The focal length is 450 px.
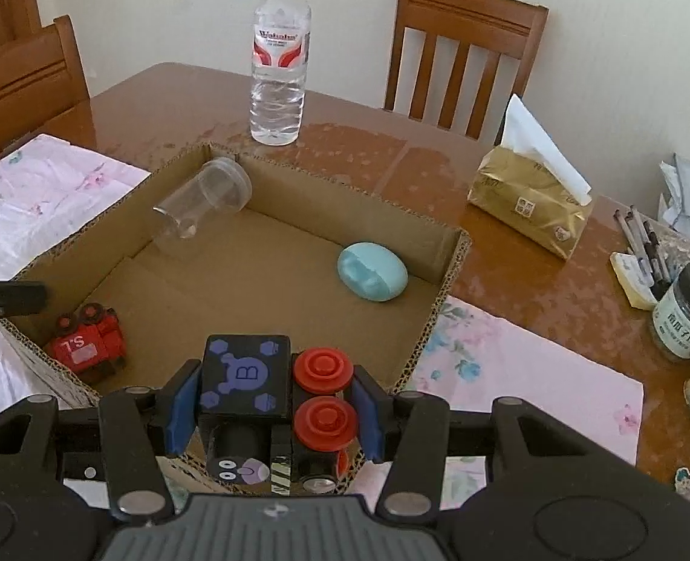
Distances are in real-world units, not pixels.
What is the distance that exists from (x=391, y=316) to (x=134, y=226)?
0.224m

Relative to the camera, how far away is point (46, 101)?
0.553 metres

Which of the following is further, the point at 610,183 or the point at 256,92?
the point at 610,183

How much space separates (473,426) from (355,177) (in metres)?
0.434

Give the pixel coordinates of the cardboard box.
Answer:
(436, 304)

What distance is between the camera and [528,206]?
44.1 cm

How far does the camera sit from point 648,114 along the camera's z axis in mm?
966

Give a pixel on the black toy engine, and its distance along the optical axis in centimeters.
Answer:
(269, 400), 11.7 centimeters

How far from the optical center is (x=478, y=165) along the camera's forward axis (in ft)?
1.820

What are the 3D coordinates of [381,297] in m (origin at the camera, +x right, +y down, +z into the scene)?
(0.029, 0.013, 0.352)

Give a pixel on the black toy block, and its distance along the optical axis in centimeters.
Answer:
[246,374], 12.1 centimeters

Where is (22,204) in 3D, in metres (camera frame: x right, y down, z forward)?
(-0.354, -0.083, 0.400)

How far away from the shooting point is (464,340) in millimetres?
360

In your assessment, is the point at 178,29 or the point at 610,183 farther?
the point at 178,29

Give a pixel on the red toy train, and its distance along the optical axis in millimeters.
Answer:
(86, 340), 265 millimeters

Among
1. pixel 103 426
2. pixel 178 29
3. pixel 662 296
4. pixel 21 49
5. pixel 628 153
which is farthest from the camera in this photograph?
pixel 178 29

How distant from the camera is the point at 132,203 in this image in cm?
33.2

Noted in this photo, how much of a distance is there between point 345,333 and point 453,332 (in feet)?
0.308

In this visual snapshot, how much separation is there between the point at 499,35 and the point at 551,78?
0.646 ft

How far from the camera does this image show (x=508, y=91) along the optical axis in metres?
1.054

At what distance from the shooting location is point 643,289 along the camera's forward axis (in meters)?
0.419
